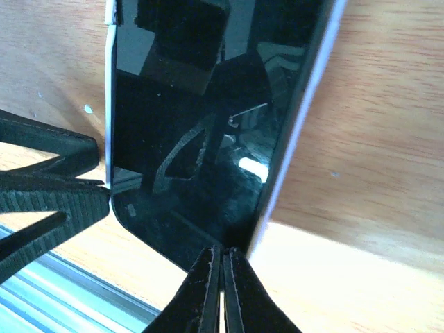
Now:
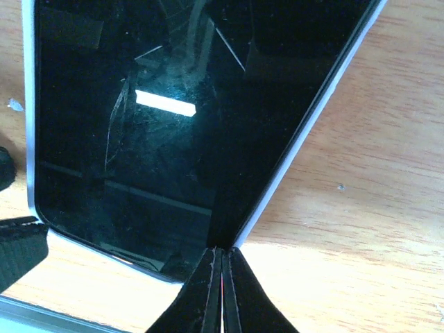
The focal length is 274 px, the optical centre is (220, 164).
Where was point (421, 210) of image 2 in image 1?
[422, 200]
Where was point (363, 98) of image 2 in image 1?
[342, 88]
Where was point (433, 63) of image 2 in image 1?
[403, 50]
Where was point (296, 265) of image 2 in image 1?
[302, 253]
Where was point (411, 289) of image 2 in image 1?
[429, 293]
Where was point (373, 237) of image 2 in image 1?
[375, 228]
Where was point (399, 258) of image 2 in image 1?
[407, 254]
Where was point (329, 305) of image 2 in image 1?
[341, 302]
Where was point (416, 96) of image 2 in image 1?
[393, 83]
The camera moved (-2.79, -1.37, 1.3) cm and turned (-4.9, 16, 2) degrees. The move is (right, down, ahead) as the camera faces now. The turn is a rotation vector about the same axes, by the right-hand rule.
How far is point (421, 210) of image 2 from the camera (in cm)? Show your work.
Match in image 1: (422, 200)
Lens distortion: small
With the camera's turn undone = (422, 200) rotated by (4.9, -16, -2) degrees = (322, 168)
Disparity in x = 322 - 421 = -99 px
Pixels from centre = 322 - 220 = 102 px
Depth = (focal length · move right - pixels from centre · move ahead) / disparity = (274 · (-2.79) - 102 · 1.3) / (-99) = (-764.46 - 132.6) / (-99) = -897.06 / (-99) = 9.1 cm
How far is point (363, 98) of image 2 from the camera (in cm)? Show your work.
Match in image 1: (342, 88)
Lens distortion: small
With the camera's turn undone = (342, 88) rotated by (4.9, -16, -2) degrees = (258, 66)
Disparity in x = 258 - 363 = -105 px
Pixels from centre = 258 - 220 = 38 px
Depth = (focal length · move right - pixels from centre · move ahead) / disparity = (274 · (-2.79) - 38 · 1.3) / (-105) = (-764.46 - 49.4) / (-105) = -813.86 / (-105) = 7.8 cm
